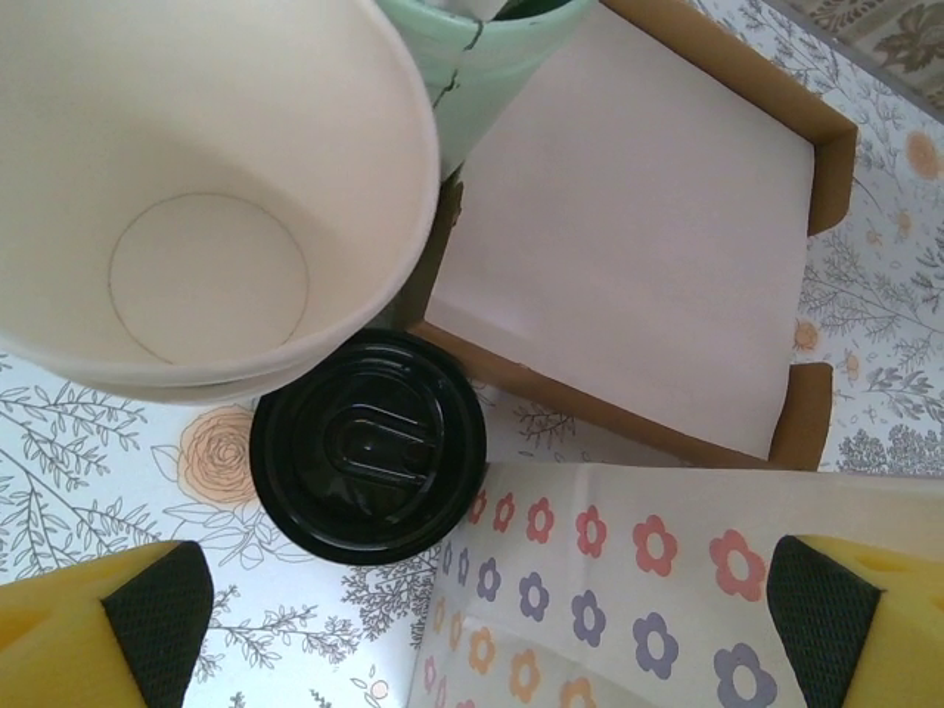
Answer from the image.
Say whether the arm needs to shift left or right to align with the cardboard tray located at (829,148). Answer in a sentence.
Horizontally, the cardboard tray is offset from the gripper to the right.
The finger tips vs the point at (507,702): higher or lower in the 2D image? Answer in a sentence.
The finger tips are higher in the 2D image.
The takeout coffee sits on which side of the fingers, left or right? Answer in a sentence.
Horizontally, the takeout coffee is offset from the gripper to the left.
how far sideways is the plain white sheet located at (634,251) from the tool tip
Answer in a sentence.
Seen from the wrist camera, the plain white sheet is offset from the fingertips by 2.8 in to the right.
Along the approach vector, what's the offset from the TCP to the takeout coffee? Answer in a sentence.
Projected onto the approach axis, the distance from the fingertips to the takeout coffee comes to 5.0 in.
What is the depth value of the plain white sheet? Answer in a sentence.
The camera depth at the plain white sheet is 10.7 in.
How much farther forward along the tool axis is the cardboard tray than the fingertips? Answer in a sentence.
Only counting the approach direction, the cardboard tray is forward of the fingertip plane by 11.1 in.
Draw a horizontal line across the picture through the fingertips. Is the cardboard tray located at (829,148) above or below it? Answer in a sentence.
In the picture, the cardboard tray located at (829,148) is above the fingertips.
